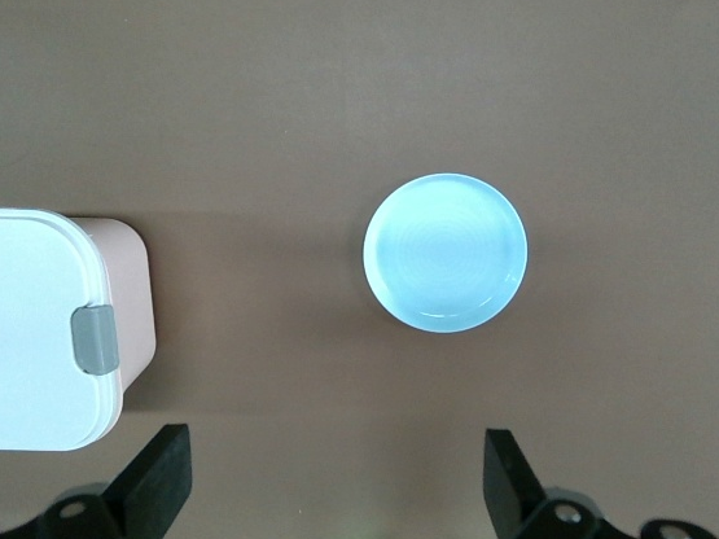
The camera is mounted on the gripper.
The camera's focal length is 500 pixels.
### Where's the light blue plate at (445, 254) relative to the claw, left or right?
Right, I think.

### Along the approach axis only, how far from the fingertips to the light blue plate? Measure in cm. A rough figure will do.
42 centimetres along the approach axis.

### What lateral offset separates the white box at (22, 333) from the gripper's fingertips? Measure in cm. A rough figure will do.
I'd say 31 centimetres left.

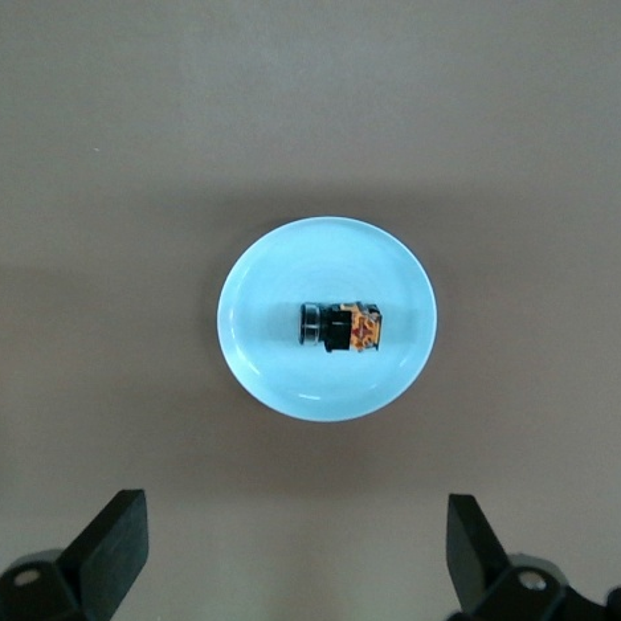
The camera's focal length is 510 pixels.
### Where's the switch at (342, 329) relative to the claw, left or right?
Right, I think.

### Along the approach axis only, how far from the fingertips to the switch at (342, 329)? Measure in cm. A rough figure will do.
27 centimetres along the approach axis.

